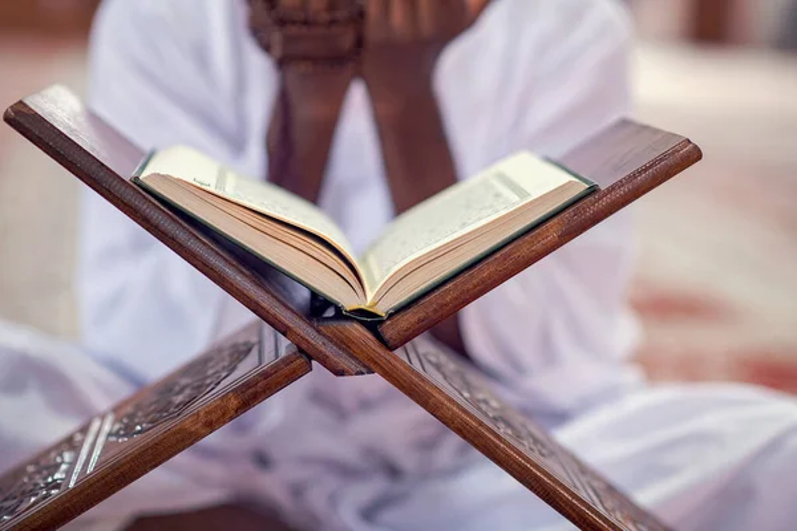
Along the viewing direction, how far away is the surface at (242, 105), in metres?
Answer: 1.406 metres
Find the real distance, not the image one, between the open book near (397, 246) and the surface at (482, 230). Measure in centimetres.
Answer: 8.5 centimetres
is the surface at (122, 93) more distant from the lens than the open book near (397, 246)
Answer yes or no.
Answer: yes
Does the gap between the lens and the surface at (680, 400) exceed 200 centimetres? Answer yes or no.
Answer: no
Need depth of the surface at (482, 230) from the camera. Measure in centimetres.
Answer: 94.1 centimetres
